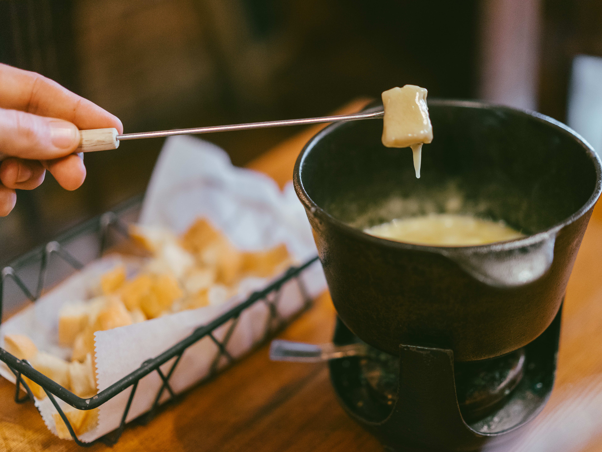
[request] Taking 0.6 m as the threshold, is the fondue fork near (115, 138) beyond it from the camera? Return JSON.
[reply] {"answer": false}
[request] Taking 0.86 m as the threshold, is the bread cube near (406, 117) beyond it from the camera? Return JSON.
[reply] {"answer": false}
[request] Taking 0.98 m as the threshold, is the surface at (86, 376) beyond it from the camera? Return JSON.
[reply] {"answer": false}
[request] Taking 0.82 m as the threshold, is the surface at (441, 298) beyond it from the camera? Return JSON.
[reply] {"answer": false}
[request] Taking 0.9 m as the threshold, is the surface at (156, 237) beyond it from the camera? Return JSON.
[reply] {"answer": false}
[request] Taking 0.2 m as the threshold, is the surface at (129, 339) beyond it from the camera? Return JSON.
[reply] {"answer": true}
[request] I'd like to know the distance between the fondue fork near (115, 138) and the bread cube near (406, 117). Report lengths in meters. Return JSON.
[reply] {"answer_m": 0.159}
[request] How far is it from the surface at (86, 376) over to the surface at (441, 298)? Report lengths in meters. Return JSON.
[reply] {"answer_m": 0.217}
